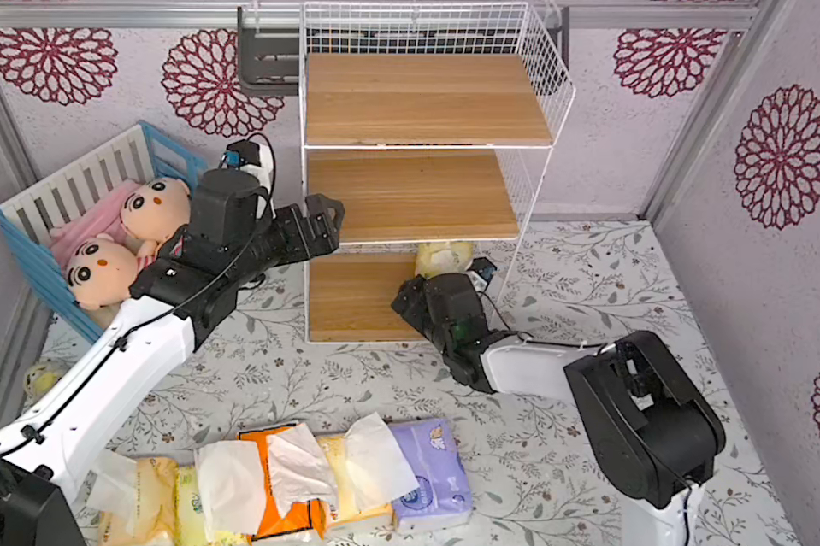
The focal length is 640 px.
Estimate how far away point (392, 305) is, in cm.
96.2
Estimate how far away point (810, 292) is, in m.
0.891
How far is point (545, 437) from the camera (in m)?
0.954
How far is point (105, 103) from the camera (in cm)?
108.6
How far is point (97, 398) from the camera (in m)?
0.485
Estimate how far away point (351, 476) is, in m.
0.859
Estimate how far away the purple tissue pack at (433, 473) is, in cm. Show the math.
Actual span ≈ 14.3 cm
Opposite edges: (433, 419), (433, 527)
Apparent span = 527 − 419 = 108 px
Depth = focal length × actual span / apparent span = 640 × 14.3 / 108 = 84.7 cm
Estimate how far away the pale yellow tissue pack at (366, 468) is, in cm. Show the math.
Actual span ≈ 10.5 cm
Opposite edges: (328, 474), (405, 462)
Apparent span = √((405 − 328)² + (474 − 462)²) = 78 px
Depth = focal length × actual span / apparent span = 640 × 10.5 / 78 = 86.2 cm
